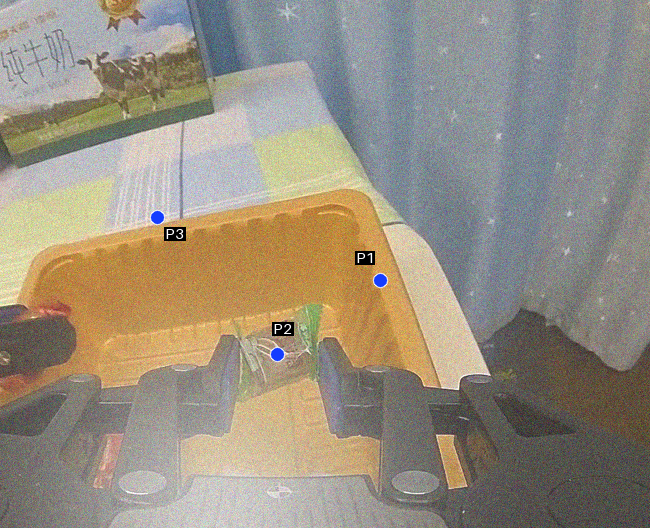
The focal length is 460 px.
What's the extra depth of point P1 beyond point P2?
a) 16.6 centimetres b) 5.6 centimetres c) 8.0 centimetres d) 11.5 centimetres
c

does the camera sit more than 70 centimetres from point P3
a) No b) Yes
a

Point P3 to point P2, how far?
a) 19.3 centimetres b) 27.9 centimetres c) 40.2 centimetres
b

